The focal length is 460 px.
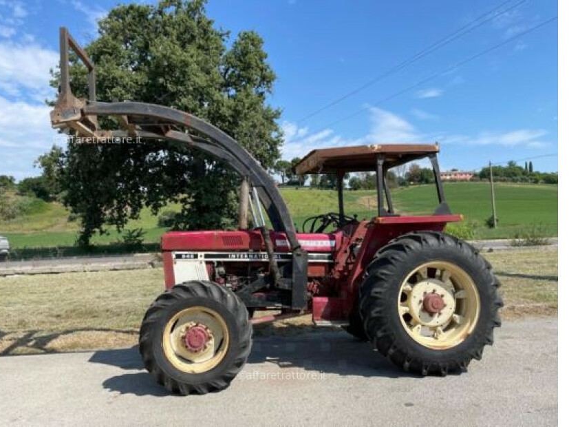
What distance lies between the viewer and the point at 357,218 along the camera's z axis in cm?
544

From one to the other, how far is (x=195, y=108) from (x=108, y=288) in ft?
33.5

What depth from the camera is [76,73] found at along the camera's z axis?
55.5 ft

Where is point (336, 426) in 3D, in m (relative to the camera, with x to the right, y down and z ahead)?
(0.36, 1.48, 3.18)

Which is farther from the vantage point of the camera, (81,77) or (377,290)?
(81,77)

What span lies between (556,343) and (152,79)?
17356mm

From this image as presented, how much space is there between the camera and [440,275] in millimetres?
4540

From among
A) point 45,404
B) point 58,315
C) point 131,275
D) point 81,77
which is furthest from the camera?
point 81,77

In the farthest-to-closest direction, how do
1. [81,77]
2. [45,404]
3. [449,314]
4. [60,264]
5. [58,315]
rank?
[81,77] > [60,264] > [58,315] > [449,314] > [45,404]

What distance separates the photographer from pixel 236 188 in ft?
67.6

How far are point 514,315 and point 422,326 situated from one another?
8.60ft

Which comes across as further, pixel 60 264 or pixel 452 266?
pixel 60 264

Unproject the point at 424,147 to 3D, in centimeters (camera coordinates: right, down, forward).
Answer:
(140, -66, 461)

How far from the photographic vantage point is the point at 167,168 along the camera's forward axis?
2137 centimetres

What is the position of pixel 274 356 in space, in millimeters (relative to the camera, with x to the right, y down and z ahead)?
(-110, 1507, 4823)

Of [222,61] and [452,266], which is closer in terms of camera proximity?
[452,266]

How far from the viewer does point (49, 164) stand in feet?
66.3

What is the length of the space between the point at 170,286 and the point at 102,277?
7.28m

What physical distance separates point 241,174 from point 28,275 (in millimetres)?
10257

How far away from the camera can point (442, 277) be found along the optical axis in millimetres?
4477

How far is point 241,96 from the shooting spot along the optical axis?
778 inches

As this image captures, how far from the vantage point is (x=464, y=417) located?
10.8 feet

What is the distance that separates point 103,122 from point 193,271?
39.4 feet
